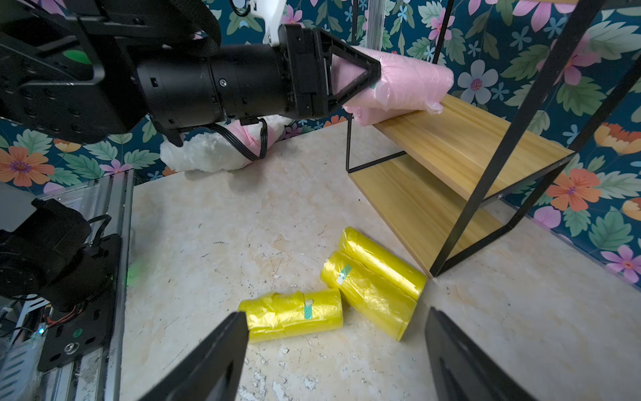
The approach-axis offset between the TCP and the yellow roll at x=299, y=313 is 132 mm.
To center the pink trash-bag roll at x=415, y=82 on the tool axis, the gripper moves 84 mm right and 81 mm up.
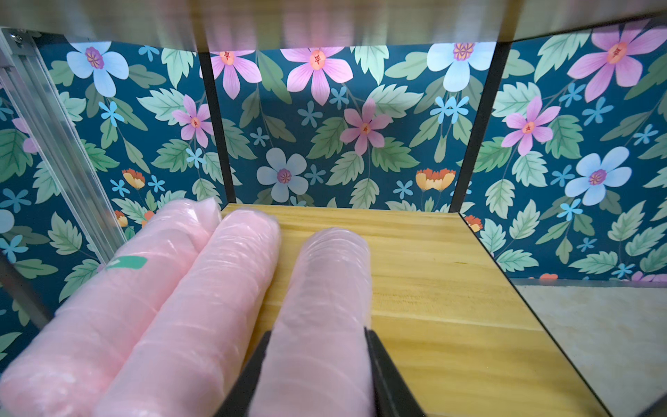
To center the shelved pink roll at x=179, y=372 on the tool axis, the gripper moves 55 mm left and 5 mm down.
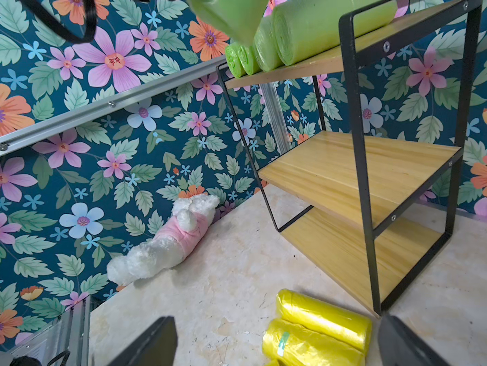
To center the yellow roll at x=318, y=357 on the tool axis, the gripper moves 59 mm right and 213 mm down.
